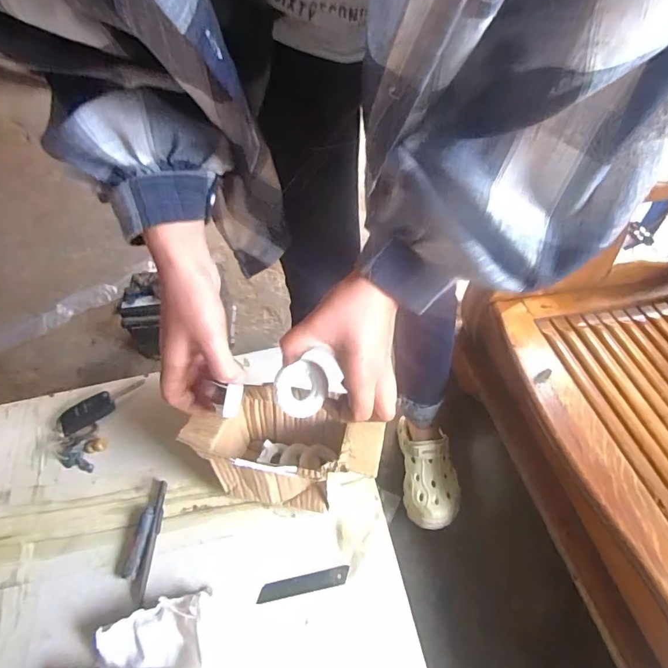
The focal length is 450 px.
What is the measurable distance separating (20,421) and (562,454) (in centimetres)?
77.7

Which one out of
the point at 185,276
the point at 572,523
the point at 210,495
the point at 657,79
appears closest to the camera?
the point at 657,79

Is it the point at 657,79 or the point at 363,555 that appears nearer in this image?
the point at 657,79

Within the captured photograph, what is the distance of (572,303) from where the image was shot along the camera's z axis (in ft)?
2.887

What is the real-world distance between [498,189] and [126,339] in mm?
1112

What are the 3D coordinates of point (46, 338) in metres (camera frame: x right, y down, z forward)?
(-0.757, 0.009, 1.203)

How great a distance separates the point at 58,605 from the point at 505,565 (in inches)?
28.52

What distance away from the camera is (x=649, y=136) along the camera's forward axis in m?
0.271

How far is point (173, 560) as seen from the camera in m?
0.505

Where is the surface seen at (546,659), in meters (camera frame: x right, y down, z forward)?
(0.344, 0.523, 0.737)

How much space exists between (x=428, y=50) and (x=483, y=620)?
0.914 meters

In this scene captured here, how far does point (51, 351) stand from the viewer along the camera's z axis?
3.848 feet

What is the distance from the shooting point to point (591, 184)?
0.289 meters

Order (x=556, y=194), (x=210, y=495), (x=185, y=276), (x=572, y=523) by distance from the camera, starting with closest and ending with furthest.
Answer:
(x=556, y=194), (x=185, y=276), (x=210, y=495), (x=572, y=523)

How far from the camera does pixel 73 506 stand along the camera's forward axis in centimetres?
54.0

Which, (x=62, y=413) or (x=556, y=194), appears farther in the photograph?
(x=62, y=413)

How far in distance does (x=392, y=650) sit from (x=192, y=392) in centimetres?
32.0

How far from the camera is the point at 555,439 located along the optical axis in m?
0.710

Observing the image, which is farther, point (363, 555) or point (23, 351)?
point (23, 351)

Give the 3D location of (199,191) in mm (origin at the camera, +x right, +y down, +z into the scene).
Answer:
(-112, -120, 376)

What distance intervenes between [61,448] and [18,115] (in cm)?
209.2

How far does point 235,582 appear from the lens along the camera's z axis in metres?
0.490

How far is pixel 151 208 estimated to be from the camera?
0.351 m
